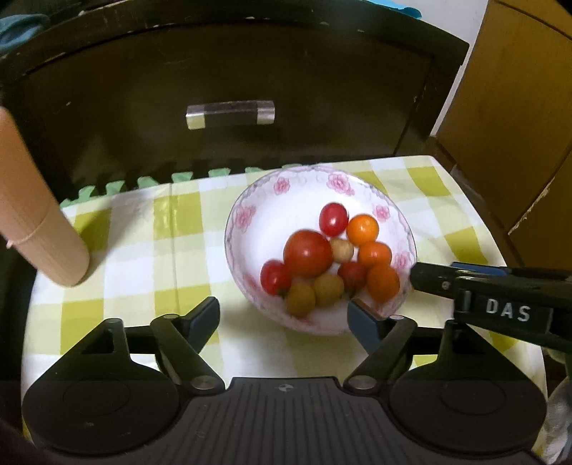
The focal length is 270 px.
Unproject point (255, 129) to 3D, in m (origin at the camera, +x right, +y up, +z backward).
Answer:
(-0.034, 0.129, -0.285)

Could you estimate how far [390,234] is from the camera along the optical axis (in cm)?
27.1

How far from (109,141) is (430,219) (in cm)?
40.8

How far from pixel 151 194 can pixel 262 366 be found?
0.23 metres

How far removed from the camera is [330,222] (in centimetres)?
26.1

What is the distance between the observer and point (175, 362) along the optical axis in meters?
0.07

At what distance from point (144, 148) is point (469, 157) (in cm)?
89.2

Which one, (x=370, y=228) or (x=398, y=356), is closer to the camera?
(x=398, y=356)

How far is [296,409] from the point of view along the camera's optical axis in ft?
0.17

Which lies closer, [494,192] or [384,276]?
[384,276]

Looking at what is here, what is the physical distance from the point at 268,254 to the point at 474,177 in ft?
2.59

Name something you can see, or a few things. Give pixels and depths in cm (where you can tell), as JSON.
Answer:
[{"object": "metal drawer handle", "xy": [230, 114], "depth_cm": 24.6}, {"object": "tan paper roll", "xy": [39, 218]}, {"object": "large red tomato", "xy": [307, 252], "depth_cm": 22.4}]

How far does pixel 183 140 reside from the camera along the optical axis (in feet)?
0.90

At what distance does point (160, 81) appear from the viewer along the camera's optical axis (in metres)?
0.21

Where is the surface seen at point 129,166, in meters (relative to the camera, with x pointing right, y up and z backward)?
(-0.193, 0.094, -0.282)

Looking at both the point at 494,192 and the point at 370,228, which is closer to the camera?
the point at 370,228

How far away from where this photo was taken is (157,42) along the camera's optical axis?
0.570 feet

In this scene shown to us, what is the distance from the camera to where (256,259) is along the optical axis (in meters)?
0.25
